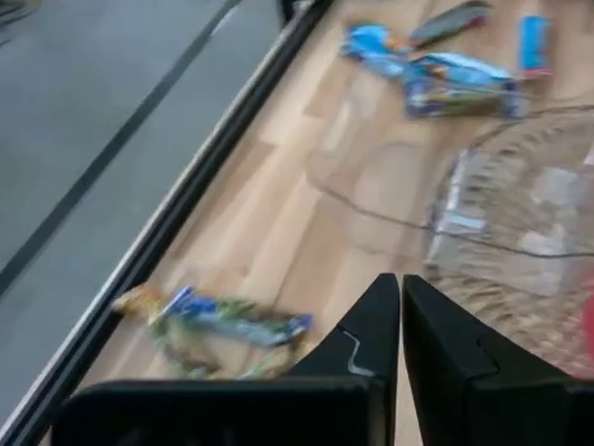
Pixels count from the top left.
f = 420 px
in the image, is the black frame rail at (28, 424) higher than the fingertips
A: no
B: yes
A
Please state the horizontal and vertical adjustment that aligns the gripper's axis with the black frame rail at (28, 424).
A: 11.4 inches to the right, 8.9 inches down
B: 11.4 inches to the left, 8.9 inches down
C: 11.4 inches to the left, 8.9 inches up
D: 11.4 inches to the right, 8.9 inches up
B
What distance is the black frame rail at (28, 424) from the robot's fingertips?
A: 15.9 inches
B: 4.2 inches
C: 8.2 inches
A
